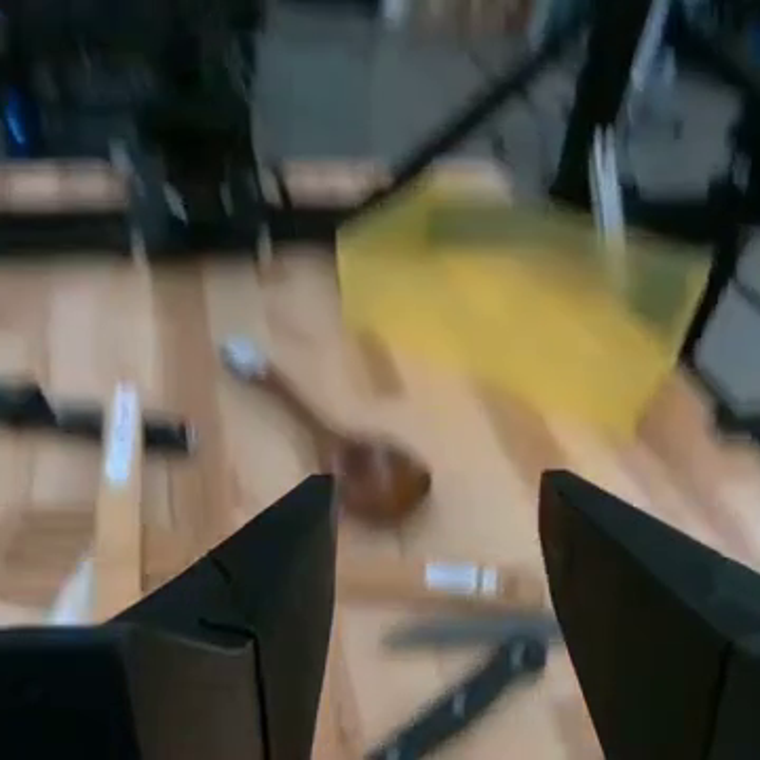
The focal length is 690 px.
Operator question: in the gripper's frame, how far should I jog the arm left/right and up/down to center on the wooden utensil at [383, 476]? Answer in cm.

left by 1.2, down by 13.4

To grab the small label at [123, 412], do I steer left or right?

left

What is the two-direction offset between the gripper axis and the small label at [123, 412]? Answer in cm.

left by 17.8, down by 10.9

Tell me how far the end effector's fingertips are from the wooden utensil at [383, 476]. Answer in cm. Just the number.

30.2

